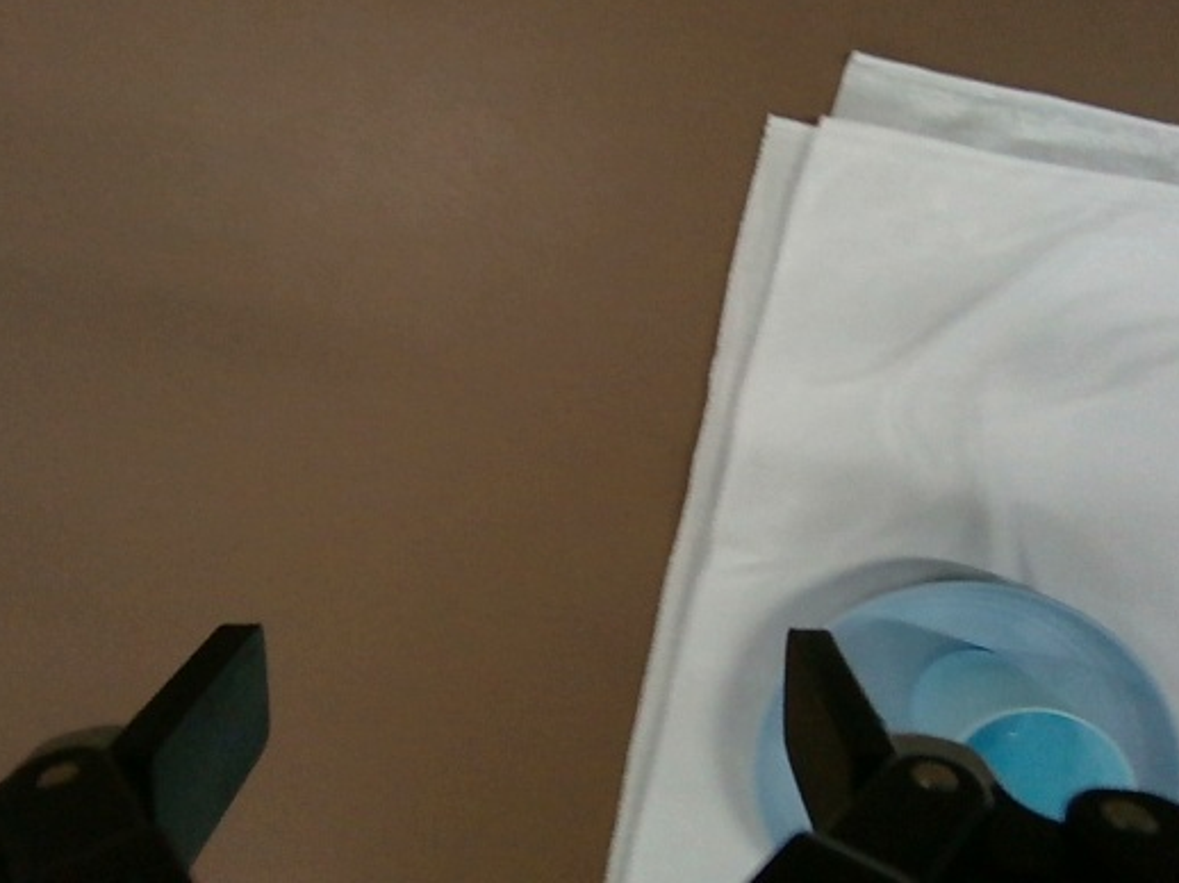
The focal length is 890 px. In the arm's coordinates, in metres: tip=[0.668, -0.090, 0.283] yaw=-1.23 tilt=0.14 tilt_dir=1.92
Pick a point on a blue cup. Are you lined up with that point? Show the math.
Blue cup: at (1041, 758)
Where the gripper would land: (637, 419)
Offset right in the image ≈ 0.179 m
Offset up in the image ≈ -0.144 m
Image right, in the arm's axes = (cos(yaw), sin(yaw)) = (cos(-1.23), sin(-1.23)) = (0.334, -0.942)
Image up, in the arm's axes = (-sin(yaw), cos(yaw)) = (0.942, 0.334)
Move = offset right × image right + offset up × image up = 0.179 × (0.334, -0.942) + (-0.144) × (0.942, 0.334) = (-0.076, -0.217) m
New position = tip + move = (0.668, -0.090) + (-0.076, -0.217) = (0.592, -0.307) m
Distance to move = √((-0.076)² + (-0.217)²) = 0.230 m
Lined up (within 0.02 m)? 0.230 ≥ 0.02, so no
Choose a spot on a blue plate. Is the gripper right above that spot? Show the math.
Blue plate: at (1109, 638)
Where the gripper would land: (637, 419)
Offset right in the image ≈ 0.223 m
Offset up in the image ≈ -0.105 m
Image right, in the arm's axes = (cos(yaw), sin(yaw)) = (cos(-1.23), sin(-1.23)) = (0.334, -0.942)
Image up, in the arm's axes = (-sin(yaw), cos(yaw)) = (0.942, 0.334)
Move = offset right × image right + offset up × image up = 0.223 × (0.334, -0.942) + (-0.105) × (0.942, 0.334) = (-0.024, -0.245) m
New position = tip + move = (0.668, -0.090) + (-0.024, -0.245) = (0.644, -0.335) m
Distance to move = √((-0.024)² + (-0.245)²) = 0.246 m
Lined up (within 0.02 m)? 0.246 ≥ 0.02, so no
